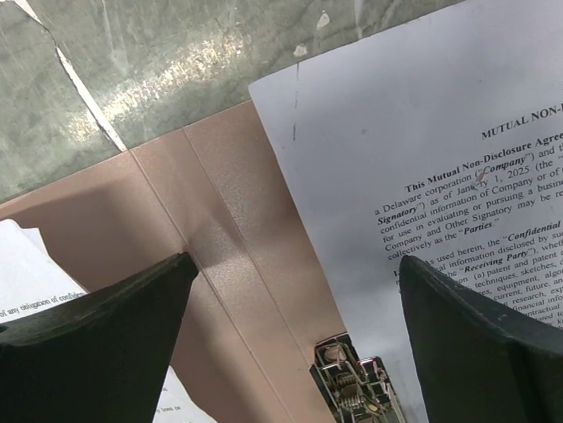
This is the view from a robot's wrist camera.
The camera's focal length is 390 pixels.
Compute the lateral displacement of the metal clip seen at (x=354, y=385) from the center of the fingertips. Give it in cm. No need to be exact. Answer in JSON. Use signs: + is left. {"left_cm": -3}
